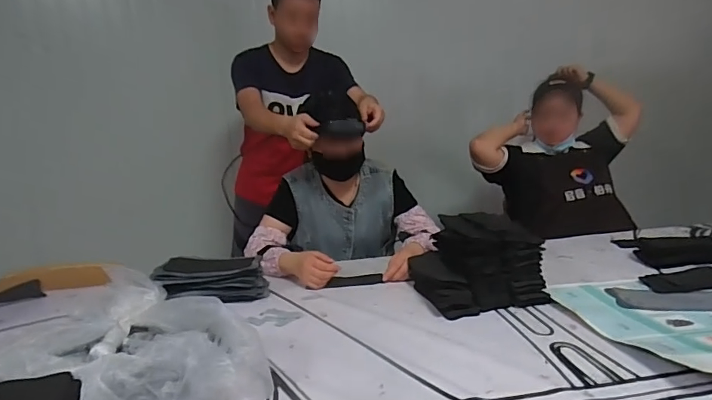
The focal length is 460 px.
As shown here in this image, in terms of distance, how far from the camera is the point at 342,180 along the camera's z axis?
52.49 inches

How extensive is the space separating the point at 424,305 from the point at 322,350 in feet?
0.826

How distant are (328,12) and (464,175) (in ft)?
3.477

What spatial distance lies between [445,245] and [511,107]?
1601 mm

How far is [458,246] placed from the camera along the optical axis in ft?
3.200

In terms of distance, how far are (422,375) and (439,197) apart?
1814 millimetres

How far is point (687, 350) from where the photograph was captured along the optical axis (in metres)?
0.667

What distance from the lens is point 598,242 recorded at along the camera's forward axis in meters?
1.233

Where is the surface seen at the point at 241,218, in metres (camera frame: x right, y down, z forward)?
(-0.441, 0.073, 1.752)

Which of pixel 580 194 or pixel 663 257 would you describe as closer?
pixel 663 257

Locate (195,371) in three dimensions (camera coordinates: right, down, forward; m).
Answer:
(-0.210, 0.224, 0.591)

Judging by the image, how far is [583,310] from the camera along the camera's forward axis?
0.841 m

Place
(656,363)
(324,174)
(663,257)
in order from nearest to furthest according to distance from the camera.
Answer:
(656,363)
(663,257)
(324,174)

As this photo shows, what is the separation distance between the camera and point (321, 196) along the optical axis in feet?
4.397

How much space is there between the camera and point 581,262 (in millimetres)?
1095

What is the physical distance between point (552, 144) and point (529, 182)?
210 millimetres

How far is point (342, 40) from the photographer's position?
215.6 cm

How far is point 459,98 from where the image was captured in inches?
91.41

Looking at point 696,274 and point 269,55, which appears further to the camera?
point 269,55

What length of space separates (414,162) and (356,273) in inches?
53.63

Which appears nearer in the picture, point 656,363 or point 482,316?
point 656,363

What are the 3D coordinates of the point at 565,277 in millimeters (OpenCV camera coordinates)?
(468, 174, 1015)

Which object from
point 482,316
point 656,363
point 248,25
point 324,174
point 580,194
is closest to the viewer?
point 656,363
